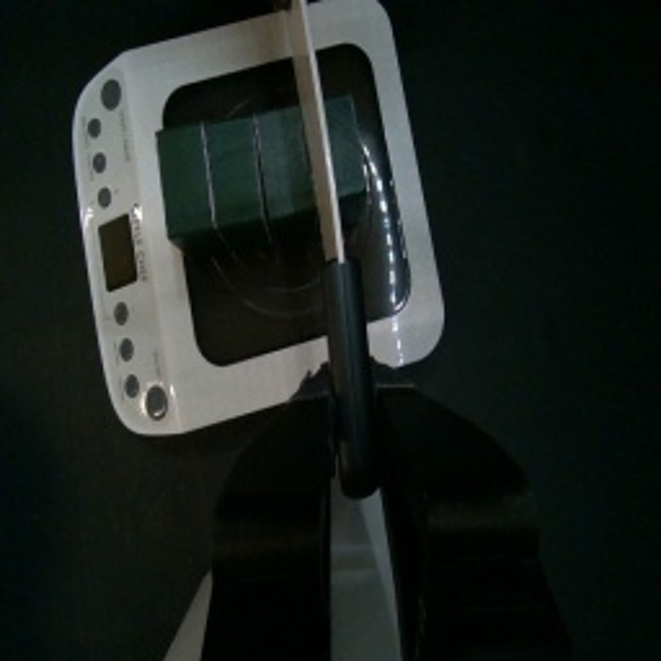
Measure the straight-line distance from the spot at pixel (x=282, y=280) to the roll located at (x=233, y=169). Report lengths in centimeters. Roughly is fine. roughly 5 centimeters
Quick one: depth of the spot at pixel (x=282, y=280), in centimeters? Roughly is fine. roughly 20 centimeters
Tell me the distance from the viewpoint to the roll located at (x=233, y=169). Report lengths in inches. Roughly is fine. roughly 6 inches
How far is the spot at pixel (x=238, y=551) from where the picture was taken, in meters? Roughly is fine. roughly 0.07 meters
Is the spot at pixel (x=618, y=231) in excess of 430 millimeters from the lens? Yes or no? no
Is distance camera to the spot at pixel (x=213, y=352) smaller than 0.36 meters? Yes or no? yes
